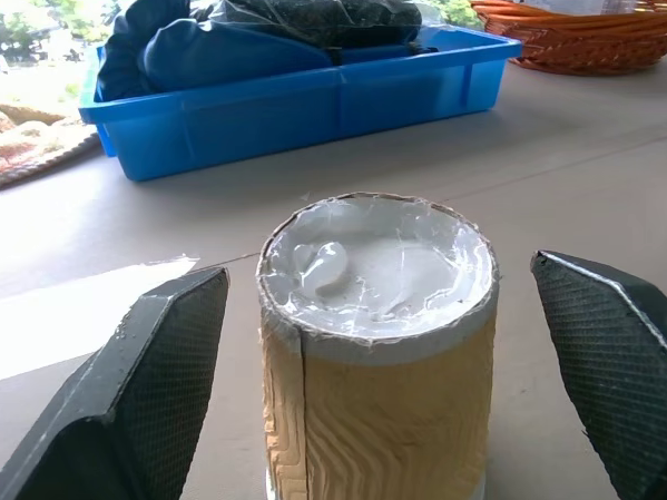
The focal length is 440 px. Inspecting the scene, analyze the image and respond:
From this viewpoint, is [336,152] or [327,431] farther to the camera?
[336,152]

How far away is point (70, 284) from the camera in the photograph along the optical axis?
209 mm

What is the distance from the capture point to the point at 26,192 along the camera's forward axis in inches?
11.58

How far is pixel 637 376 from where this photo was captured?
65 millimetres

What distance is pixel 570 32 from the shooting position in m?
0.440

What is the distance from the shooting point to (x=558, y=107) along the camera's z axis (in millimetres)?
404

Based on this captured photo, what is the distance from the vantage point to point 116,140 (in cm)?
27.9

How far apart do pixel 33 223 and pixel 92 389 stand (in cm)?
24.9

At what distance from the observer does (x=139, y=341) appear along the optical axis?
66mm

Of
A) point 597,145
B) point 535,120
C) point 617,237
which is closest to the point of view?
point 617,237

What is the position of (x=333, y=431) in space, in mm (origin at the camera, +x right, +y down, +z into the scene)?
(0, 34, 81)

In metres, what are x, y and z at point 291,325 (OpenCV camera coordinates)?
(-0.007, 0.013, 0.077)

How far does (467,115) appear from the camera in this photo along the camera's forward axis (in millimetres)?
388

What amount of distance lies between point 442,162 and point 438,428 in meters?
0.253

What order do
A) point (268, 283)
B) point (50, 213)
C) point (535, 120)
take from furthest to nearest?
point (535, 120), point (50, 213), point (268, 283)

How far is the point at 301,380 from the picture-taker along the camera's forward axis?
0.262 ft

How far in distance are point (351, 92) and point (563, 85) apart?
278 mm

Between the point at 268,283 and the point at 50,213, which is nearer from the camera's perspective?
the point at 268,283

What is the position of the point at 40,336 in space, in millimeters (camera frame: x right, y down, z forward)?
(-119, 36, 180)

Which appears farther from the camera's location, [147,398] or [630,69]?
[630,69]

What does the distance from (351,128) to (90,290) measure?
0.218 meters

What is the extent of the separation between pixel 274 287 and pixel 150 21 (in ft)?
0.925

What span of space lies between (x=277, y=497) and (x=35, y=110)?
1.213 ft
